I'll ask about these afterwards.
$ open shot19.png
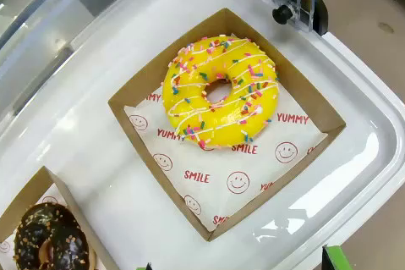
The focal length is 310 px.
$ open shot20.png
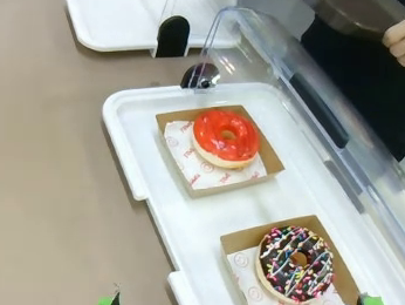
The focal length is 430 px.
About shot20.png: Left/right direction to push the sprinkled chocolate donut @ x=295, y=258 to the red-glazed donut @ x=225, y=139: left.
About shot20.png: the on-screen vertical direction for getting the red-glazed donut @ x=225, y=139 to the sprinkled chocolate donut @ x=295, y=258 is down
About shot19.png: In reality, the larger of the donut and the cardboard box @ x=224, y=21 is the cardboard box.
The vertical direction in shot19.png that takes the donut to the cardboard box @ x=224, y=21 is up.
